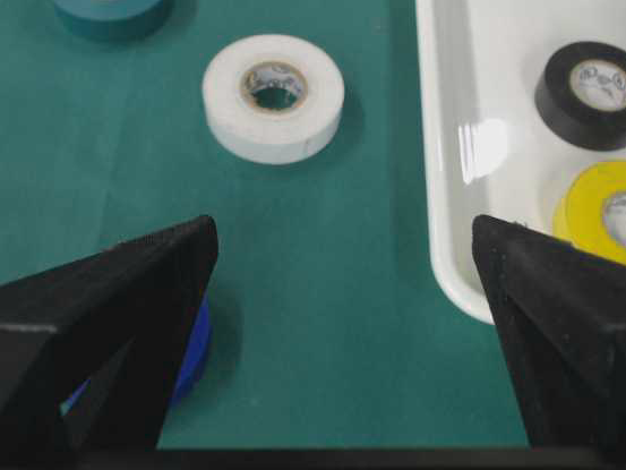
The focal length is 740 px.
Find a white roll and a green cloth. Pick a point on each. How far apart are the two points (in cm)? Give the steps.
White roll: at (288, 135), depth ~ 38.0 cm
Green cloth: at (343, 350), depth ~ 34.1 cm
Offset in the image plane ~ 10.8 cm
Depth offset = 38.0 - 34.1 = 3.9 cm
Distance = sqrt(offset in the image plane**2 + depth offset**2) = sqrt(10.8**2 + 3.9**2) = 11.5 cm
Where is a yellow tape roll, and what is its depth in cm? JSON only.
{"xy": [625, 212], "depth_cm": 38.2}
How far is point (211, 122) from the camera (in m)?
0.390
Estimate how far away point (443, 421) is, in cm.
32.8
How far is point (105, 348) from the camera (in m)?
0.101
